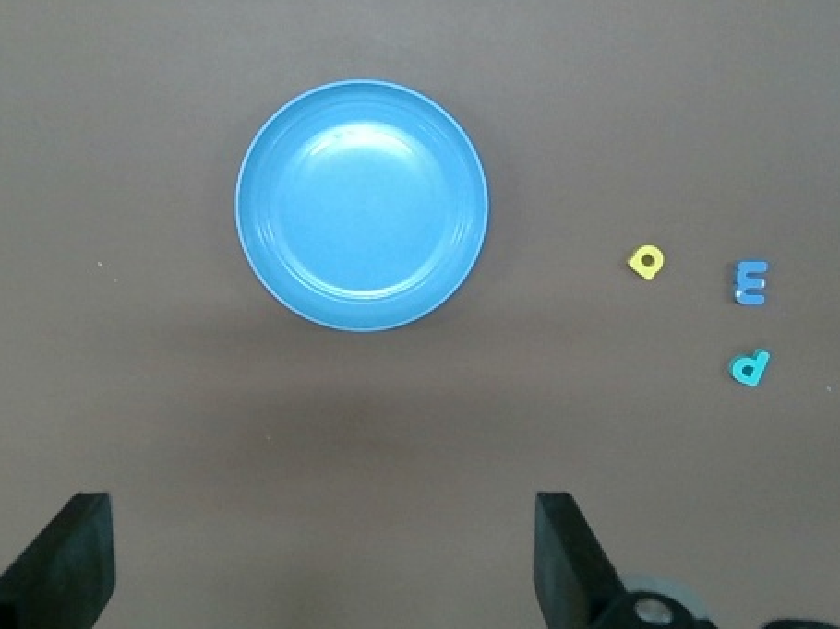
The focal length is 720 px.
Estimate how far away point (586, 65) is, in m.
0.569
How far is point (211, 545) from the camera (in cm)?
61.9
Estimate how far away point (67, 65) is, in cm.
57.3
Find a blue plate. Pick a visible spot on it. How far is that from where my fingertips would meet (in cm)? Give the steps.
Where the fingertips would meet: pixel (326, 508), depth ~ 16.4 cm
Blue plate: pixel (362, 194), depth ~ 57.7 cm
Ahead = object depth - fingertip depth = 57.7 - 16.4 = 41.3 cm
Right of the fingertips ~ 0.4 cm
Down from the fingertips ~ -9.8 cm
Total distance = sqrt(ahead**2 + right**2 + down**2) = sqrt(41.3**2 + 0.4**2 + (-9.8)**2) = 42.4 cm
